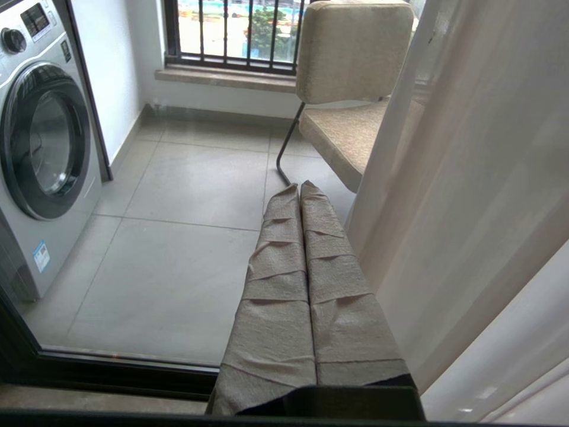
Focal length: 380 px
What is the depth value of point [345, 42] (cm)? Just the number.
157.0
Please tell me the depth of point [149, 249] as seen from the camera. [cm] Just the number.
147.8
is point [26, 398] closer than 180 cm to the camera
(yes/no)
Yes
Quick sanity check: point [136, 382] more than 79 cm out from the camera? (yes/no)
Yes
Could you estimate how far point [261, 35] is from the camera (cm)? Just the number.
200.2
